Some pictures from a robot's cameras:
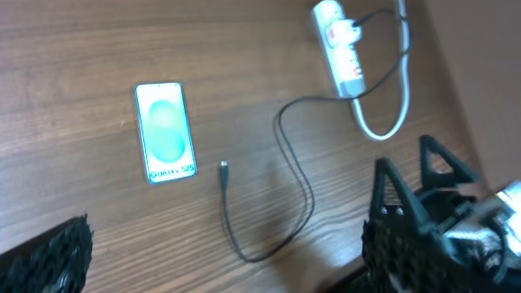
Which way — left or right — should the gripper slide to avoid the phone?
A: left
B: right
B
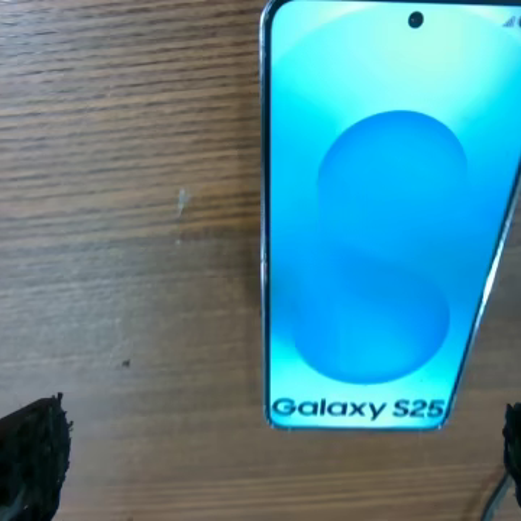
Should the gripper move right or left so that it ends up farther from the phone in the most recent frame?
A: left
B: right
A
